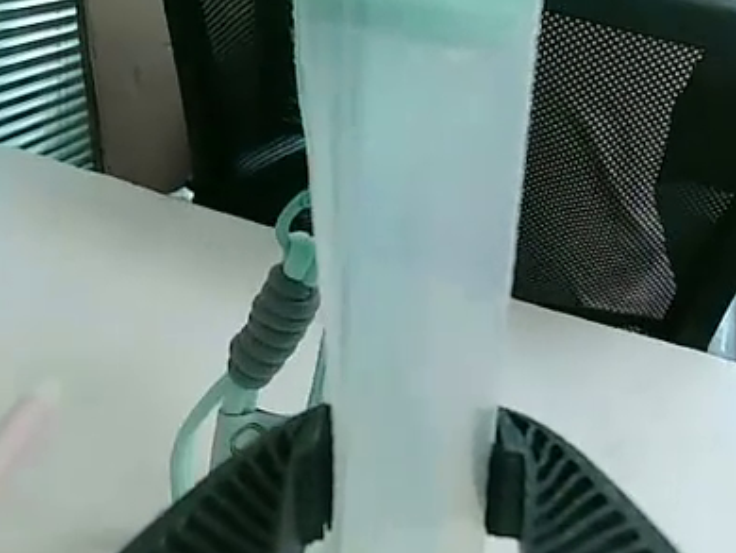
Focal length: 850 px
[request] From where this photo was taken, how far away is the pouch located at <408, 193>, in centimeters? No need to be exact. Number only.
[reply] 11
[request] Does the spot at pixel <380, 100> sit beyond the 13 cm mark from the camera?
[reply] No
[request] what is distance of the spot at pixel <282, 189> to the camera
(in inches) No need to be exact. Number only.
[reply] 29
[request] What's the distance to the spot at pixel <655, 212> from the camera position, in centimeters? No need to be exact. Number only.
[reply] 61
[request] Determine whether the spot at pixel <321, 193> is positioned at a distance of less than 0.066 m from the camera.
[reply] No
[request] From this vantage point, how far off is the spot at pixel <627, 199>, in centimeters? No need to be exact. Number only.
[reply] 61
